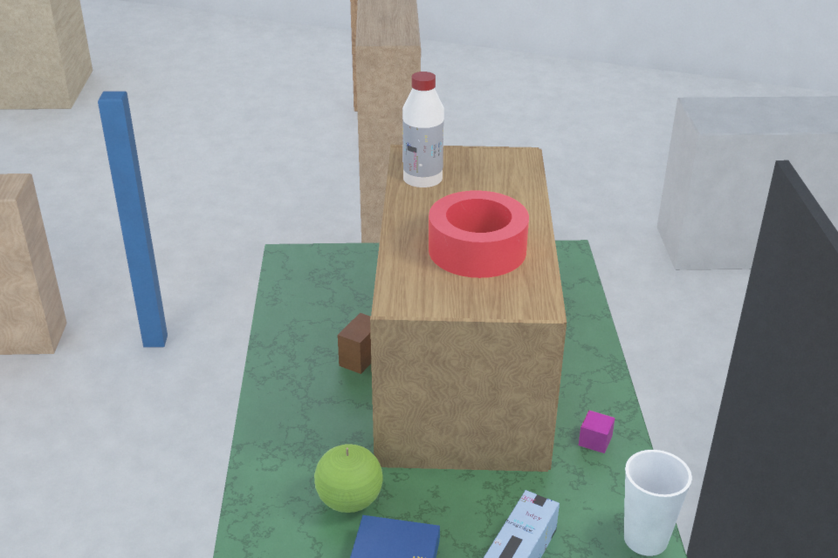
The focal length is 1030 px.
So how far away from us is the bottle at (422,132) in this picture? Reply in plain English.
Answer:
It's roughly 1.30 metres from the lens.
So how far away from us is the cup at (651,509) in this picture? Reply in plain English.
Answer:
It's roughly 1.07 metres from the lens.
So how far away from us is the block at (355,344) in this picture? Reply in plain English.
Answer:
It's roughly 1.35 metres from the lens.
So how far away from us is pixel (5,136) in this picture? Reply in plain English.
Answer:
It's roughly 3.85 metres from the lens.
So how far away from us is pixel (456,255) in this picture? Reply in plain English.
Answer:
It's roughly 1.16 metres from the lens.
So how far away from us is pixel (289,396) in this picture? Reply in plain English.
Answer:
It's roughly 1.33 metres from the lens.
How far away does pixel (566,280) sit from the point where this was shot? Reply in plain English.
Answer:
I'd say 1.56 metres.
